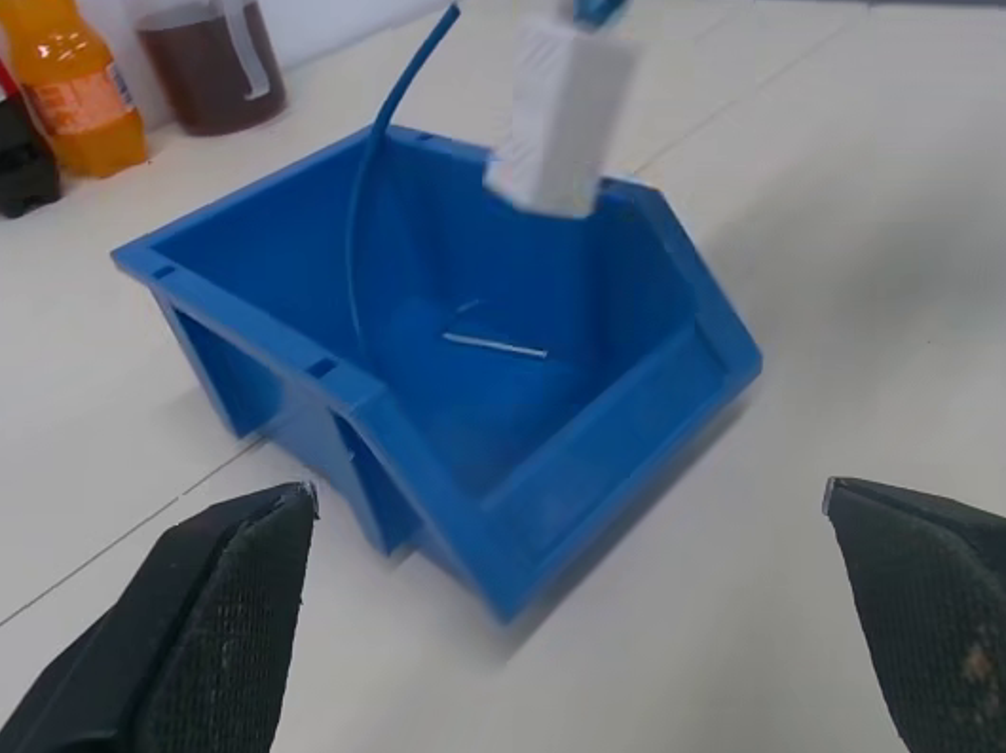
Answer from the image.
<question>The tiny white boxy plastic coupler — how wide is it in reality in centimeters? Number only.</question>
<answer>2.5</answer>
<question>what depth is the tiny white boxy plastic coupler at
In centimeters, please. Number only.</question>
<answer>17.0</answer>
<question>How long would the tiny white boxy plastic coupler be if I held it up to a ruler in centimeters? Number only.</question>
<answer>4.1</answer>
